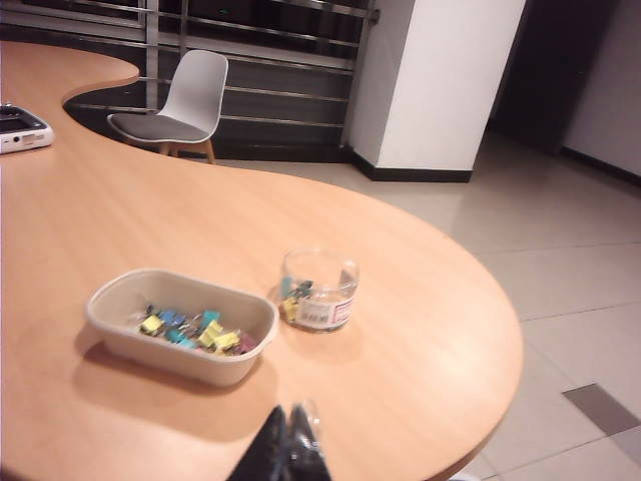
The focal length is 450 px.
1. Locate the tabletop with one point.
(400, 261)
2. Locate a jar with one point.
(319, 290)
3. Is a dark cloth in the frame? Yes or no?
No.
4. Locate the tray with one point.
(181, 327)
